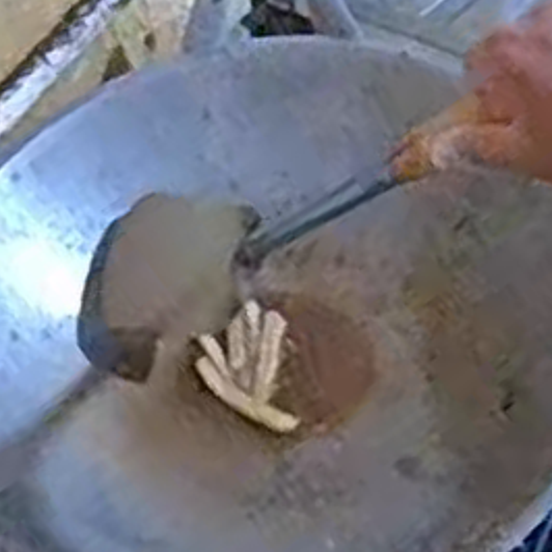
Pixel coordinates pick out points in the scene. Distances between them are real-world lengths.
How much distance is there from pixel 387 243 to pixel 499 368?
12.4cm

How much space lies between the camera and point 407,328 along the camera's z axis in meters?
0.79

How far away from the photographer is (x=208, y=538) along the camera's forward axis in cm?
69.4

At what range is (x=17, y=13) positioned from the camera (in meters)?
0.77

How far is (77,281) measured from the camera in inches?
31.17

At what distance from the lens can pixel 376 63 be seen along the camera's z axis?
80.2 centimetres

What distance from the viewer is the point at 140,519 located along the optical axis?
704 mm

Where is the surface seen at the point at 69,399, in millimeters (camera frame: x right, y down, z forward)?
(-120, 71, 770)

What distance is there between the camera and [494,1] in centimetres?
95.3

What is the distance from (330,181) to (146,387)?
0.17 m

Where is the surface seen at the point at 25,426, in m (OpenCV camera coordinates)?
(-0.138, 0.083, 0.739)

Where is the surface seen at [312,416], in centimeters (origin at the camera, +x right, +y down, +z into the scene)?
(2.3, 8.3, 77.0)

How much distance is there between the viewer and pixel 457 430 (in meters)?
0.72

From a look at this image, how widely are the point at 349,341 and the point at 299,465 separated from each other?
9.0cm

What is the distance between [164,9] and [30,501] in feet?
1.20

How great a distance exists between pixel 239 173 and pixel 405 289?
132 millimetres

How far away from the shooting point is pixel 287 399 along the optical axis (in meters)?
0.78

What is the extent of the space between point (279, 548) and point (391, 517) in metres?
0.06
